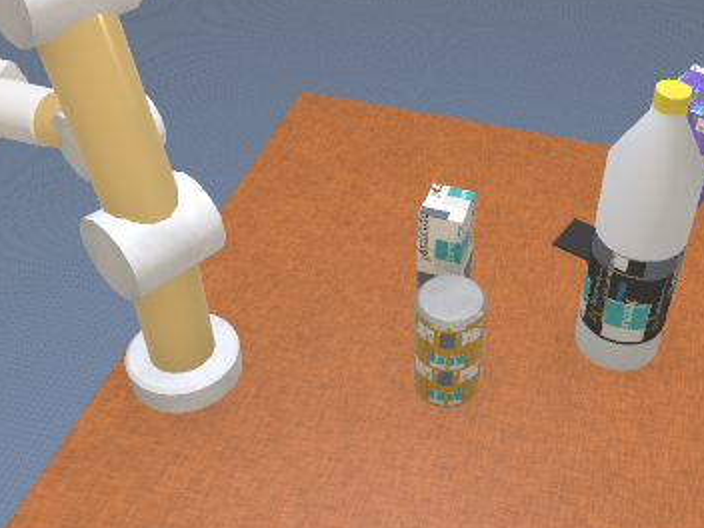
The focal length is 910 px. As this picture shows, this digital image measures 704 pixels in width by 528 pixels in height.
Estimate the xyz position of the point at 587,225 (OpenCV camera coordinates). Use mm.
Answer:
(280, -46, 1059)

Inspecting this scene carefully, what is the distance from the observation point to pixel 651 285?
2.675 feet

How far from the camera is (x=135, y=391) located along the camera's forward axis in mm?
904

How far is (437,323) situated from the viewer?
0.802 meters

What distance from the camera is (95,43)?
27.00 inches

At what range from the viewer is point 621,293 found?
0.830 metres

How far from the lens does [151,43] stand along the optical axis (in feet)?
9.357

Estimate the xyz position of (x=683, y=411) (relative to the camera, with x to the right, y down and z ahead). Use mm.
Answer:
(324, 146, 862)

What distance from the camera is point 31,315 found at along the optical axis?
6.761 feet

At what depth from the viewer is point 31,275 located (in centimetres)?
214.8

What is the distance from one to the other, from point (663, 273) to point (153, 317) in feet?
1.497

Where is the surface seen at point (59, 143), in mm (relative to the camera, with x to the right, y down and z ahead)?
(-307, -131, 1041)

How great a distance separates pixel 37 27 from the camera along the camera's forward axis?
25.64 inches
